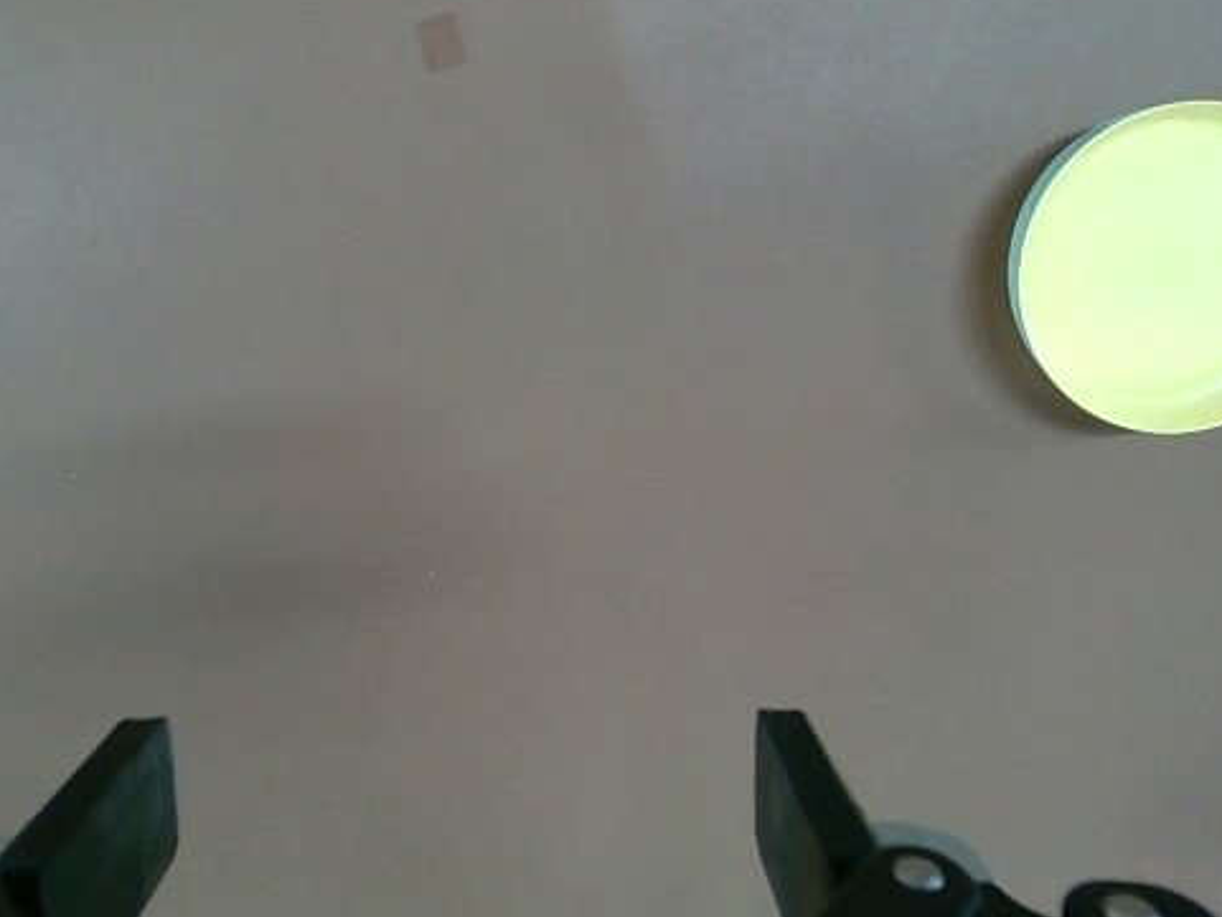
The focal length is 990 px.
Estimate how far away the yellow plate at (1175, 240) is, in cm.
57.6
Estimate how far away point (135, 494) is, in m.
0.60
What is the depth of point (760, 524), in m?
0.60
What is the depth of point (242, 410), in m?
0.60
